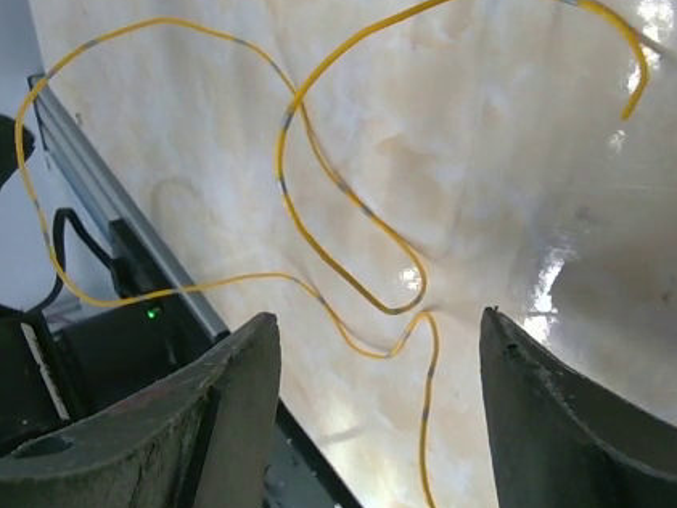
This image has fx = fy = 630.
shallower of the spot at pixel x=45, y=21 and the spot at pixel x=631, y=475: The spot at pixel x=631, y=475.
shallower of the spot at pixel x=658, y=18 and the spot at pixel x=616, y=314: The spot at pixel x=658, y=18.
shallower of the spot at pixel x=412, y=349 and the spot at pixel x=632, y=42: The spot at pixel x=632, y=42.
